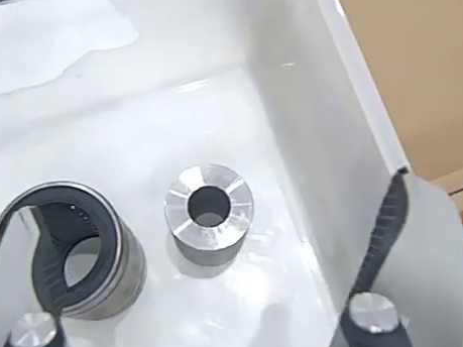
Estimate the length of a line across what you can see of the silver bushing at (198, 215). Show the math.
Physical size ≈ 3.8 cm
Endpoints: (164, 215), (253, 215)
Apparent size = 253 - 164 = 89 px
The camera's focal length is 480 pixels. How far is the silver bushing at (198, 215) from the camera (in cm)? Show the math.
Distance from the camera = focal length · physical size / apparent size = 480 · 3.8 / 89 = 20.5 cm
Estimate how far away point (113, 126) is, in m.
0.27
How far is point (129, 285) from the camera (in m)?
0.21
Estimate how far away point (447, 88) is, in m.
0.27
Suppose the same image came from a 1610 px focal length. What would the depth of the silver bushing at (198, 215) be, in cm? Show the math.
Distance from the camera = focal length · physical size / apparent size = 1610 · 3.8 / 89 = 68.7 cm
